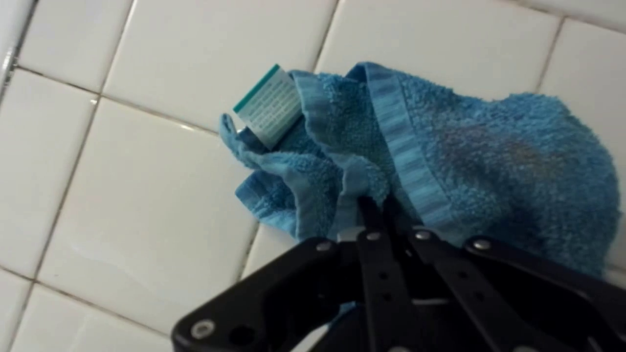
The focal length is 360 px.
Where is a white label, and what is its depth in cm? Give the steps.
Position in the image: (272, 108)
Endpoints: (251, 130), (294, 84)
Size in pixels = √((294 - 251)² + (130 - 84)²) = 63 px
Actual size ≈ 3.0 cm
Depth = focal length × actual size / size in pixels = 360 × 3.0 / 63 = 17.1 cm
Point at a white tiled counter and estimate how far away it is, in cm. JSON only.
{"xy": [156, 205], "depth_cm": 19.8}
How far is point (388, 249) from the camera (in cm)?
11.9
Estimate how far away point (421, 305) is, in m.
0.096
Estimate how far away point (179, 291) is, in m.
0.195
